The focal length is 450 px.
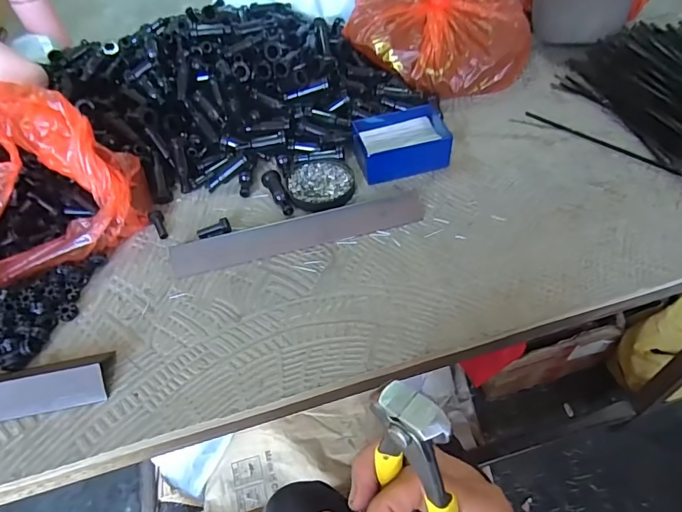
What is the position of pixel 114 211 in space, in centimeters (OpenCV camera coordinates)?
(-25.1, -4.9, 49.4)

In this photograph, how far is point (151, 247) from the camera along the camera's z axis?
53.0 cm

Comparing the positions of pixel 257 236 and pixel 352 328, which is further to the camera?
pixel 257 236

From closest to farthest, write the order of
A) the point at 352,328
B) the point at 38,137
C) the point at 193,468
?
the point at 352,328
the point at 38,137
the point at 193,468

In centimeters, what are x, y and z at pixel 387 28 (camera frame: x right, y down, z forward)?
(6.7, -32.8, 66.3)

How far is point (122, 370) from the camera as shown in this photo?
0.421m

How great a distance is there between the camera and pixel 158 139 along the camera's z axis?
59.0 centimetres

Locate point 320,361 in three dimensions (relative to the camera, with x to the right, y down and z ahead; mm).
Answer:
(-20, 98, 414)

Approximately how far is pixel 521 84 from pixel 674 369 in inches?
26.71

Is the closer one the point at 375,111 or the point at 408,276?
the point at 408,276

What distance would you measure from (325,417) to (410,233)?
70.3 centimetres

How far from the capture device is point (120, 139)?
0.579 meters

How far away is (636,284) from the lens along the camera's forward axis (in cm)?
44.9

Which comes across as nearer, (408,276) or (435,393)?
(408,276)

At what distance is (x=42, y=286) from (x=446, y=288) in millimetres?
426

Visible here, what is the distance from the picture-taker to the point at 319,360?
1.359 feet

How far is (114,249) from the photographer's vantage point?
527 mm

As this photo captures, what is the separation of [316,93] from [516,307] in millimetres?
398

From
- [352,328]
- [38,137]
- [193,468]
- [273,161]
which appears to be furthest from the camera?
[193,468]

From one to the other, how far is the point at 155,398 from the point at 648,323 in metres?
1.068

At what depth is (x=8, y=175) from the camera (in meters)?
0.469

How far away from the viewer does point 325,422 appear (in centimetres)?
106.2

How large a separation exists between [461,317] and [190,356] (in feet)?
0.865
